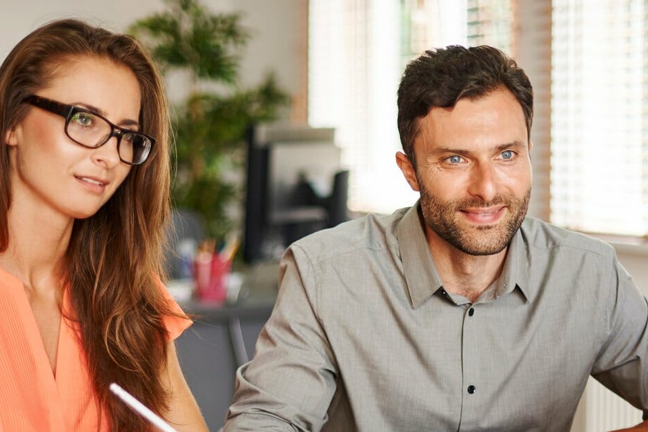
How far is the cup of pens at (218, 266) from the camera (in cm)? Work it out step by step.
Edges: (232, 237), (217, 304)
Real size ≈ 23.6 cm
Size in the image = √((232 − 217)² + (304 − 237)²) = 69 px
Focal length ≈ 1090 px
Distance = focal length × real size / size in the image = 1090 × 23.6 / 69 = 372.8 cm
